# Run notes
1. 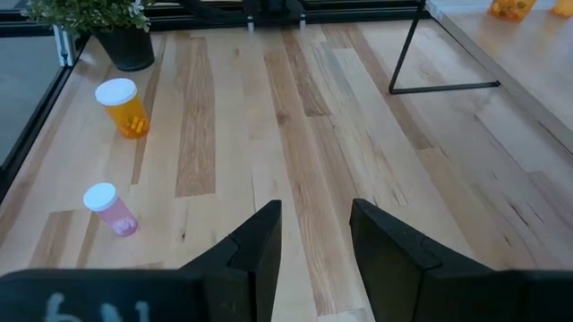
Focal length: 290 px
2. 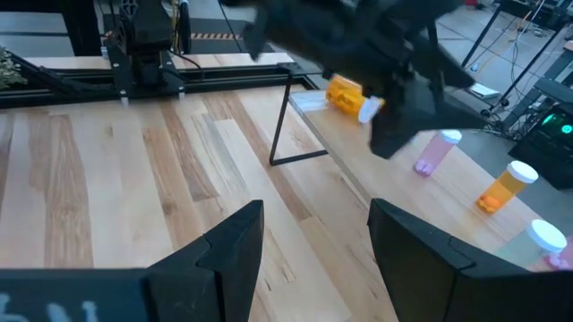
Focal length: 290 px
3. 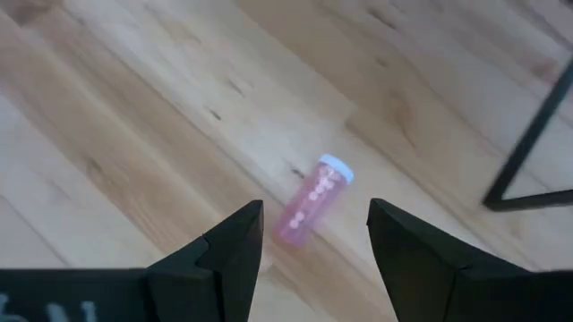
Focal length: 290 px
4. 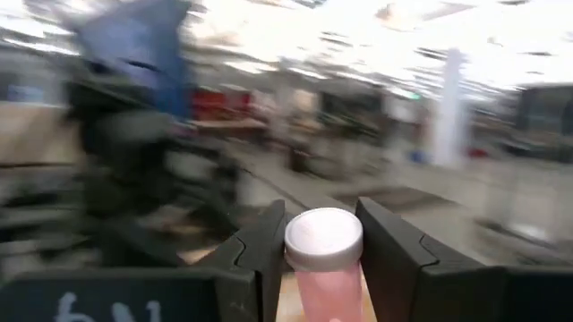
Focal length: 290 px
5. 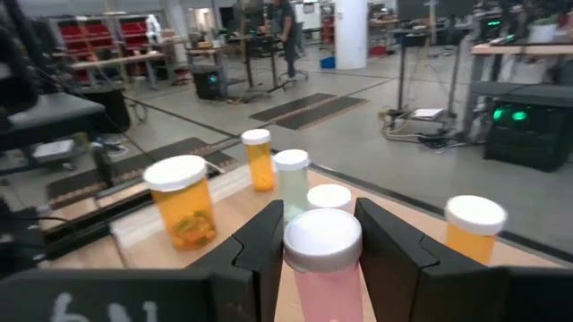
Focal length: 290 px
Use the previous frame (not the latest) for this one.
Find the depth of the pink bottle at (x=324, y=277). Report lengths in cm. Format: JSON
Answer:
{"result_cm": 9.0}
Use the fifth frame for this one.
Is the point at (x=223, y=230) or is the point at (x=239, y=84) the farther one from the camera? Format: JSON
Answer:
{"result": "point at (x=239, y=84)"}
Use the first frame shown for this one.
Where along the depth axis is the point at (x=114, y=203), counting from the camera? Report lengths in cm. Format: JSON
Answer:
{"result_cm": 25.9}
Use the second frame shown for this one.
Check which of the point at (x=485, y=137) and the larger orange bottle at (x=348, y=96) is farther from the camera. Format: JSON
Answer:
{"result": "point at (x=485, y=137)"}
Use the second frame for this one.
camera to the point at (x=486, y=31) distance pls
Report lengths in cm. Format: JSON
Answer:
{"result_cm": 286.7}
